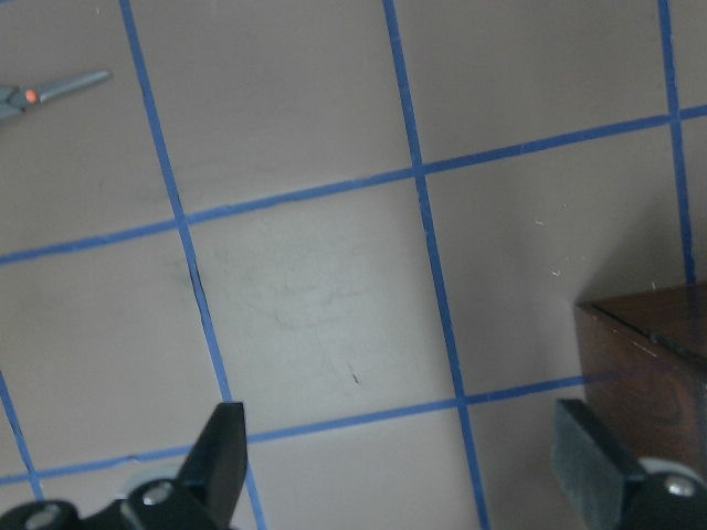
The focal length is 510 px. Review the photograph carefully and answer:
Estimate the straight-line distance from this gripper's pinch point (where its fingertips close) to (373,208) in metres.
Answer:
0.359

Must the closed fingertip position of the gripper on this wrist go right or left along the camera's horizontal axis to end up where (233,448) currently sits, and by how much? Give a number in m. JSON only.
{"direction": "left", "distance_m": 0.044}

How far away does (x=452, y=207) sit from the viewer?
496mm

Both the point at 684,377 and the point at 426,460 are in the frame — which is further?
the point at 426,460

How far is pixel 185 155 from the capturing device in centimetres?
50.9

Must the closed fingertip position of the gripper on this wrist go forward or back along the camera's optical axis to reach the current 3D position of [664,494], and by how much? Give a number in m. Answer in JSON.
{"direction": "back", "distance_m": 0.061}

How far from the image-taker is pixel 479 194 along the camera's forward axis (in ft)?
1.619

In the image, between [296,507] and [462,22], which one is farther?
[296,507]

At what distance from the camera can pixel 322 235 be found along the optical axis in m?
0.507

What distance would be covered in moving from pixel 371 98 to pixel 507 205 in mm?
167

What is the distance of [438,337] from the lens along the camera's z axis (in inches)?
20.06

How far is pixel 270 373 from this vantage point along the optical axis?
52.5 cm

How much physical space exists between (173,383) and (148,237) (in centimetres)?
15.3

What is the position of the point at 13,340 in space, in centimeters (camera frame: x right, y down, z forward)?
(-36.6, 8.2, 54.1)

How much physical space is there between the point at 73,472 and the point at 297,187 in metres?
0.392

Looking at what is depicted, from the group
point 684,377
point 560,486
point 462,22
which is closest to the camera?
point 684,377

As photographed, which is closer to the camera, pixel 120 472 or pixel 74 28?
pixel 74 28

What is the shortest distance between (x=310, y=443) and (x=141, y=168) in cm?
32.9

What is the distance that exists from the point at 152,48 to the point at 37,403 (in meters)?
0.392

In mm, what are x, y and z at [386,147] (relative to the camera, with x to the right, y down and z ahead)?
(27, -113, 495)

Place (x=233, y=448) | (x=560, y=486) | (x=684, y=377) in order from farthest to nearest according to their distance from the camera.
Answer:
(x=560, y=486)
(x=684, y=377)
(x=233, y=448)

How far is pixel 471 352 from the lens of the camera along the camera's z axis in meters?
0.509

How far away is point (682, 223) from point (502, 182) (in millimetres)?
174

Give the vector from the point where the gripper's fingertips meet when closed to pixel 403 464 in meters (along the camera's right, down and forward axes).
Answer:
(0.035, 0.147, 0.364)

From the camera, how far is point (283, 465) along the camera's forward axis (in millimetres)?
533

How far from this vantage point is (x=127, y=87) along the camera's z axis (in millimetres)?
508

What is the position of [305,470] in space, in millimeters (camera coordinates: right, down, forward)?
(-55, 216, 532)
